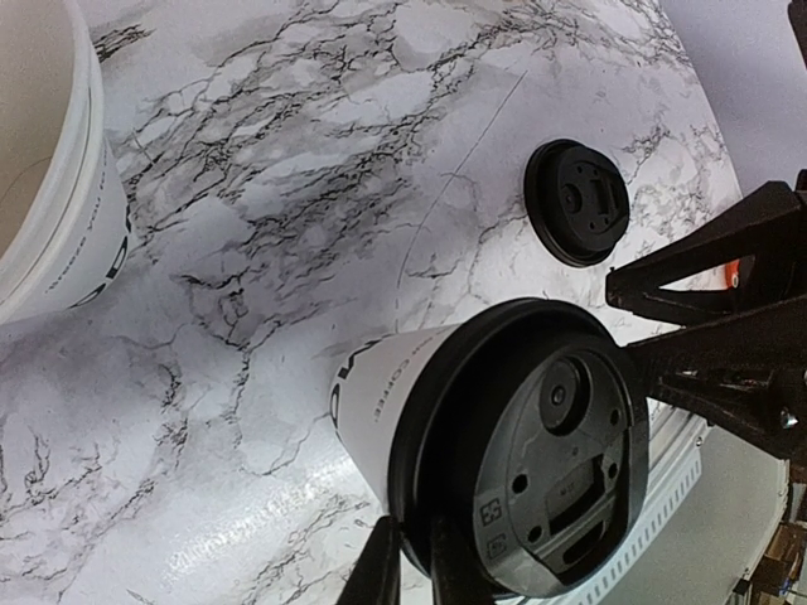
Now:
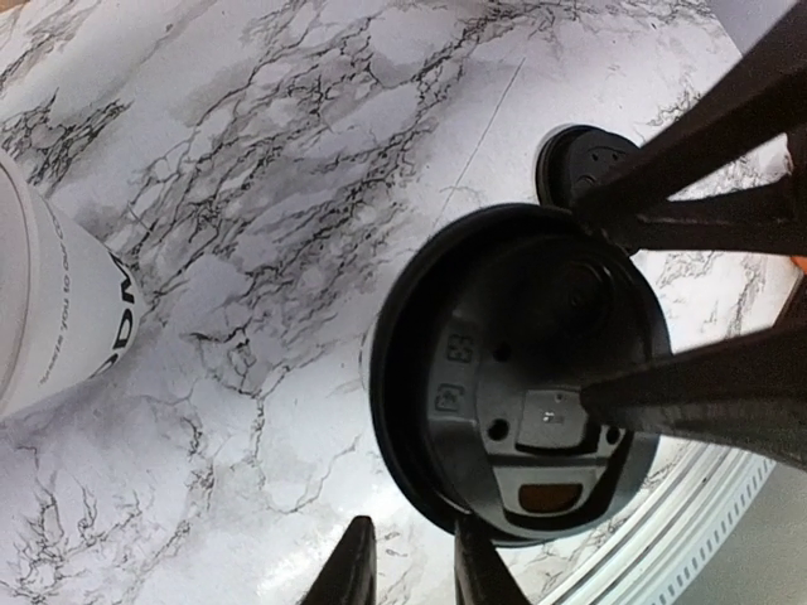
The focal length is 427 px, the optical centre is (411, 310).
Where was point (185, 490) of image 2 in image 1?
[154, 445]
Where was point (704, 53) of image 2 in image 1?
[677, 96]
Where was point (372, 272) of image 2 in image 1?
[372, 240]
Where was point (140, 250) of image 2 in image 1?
[139, 180]
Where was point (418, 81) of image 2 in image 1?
[433, 71]
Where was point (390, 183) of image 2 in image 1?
[397, 159]
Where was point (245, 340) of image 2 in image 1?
[239, 290]
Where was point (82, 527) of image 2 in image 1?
[30, 482]
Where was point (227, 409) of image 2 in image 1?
[211, 359]
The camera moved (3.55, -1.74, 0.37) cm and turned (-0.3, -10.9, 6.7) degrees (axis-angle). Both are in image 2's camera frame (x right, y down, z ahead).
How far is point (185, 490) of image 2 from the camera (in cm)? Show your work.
Match in image 1: (154, 445)
Lens distortion: too large to triangulate
Depth by eye: about 17.8 cm
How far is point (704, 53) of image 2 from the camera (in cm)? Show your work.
Match in image 1: (677, 96)
Lens distortion: too large to triangulate
Depth by eye: about 29.7 cm
